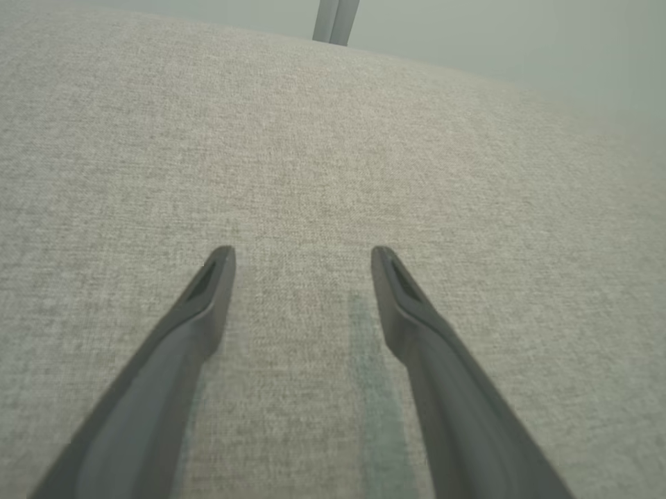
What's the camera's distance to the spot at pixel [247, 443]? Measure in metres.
0.085
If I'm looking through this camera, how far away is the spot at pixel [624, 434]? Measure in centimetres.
11.9
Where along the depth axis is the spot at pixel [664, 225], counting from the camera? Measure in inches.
8.4
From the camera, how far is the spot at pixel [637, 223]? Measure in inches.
8.0
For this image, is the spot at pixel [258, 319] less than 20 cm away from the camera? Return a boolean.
true
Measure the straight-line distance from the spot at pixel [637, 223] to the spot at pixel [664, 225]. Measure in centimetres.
2.5
